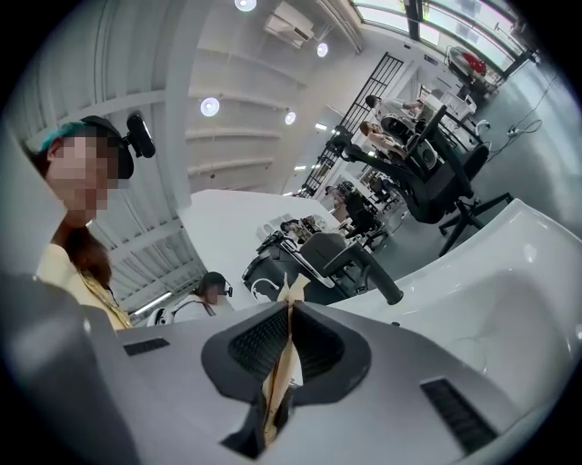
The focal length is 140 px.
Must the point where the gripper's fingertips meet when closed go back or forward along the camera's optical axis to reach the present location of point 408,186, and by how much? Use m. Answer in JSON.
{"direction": "forward", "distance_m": 0.506}

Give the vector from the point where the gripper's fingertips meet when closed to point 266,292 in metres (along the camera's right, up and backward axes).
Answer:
(-0.227, -0.496, -1.099)

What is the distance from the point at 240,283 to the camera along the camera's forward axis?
4.953 feet

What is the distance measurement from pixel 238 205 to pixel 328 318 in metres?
3.264

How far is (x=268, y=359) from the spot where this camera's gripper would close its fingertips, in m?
0.047

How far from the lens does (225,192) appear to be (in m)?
3.163

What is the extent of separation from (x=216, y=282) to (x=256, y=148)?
5.883 m

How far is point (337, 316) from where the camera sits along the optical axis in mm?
75

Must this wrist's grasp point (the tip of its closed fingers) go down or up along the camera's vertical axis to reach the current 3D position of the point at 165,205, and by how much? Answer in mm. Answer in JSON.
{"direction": "up", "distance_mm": 461}

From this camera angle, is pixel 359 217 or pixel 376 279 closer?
pixel 376 279

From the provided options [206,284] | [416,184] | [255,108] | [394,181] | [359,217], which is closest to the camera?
[416,184]

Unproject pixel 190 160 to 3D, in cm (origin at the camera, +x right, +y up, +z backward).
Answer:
(-345.5, 250.5, -372.4)

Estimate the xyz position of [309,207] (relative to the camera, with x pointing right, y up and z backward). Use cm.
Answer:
(53.3, 80.2, -413.0)

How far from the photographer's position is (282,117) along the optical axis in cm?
458.6

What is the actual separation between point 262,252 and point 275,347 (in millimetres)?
1338

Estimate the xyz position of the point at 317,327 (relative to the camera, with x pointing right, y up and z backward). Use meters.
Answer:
(0.015, -0.056, -0.073)

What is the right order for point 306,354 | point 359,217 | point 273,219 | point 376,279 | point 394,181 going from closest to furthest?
point 306,354 < point 376,279 < point 394,181 < point 359,217 < point 273,219

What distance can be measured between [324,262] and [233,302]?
3.375 ft

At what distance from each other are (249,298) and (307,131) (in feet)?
19.796

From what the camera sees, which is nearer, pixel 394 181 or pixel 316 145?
pixel 394 181

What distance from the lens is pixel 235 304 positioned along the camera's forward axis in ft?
4.232

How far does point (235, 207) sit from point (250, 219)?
46.6 centimetres

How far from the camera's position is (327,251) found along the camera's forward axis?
120.9 centimetres

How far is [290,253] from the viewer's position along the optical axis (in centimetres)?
143.5

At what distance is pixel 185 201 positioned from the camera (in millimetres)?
1585

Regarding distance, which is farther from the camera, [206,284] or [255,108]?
[255,108]

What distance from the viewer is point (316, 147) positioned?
5.297 metres
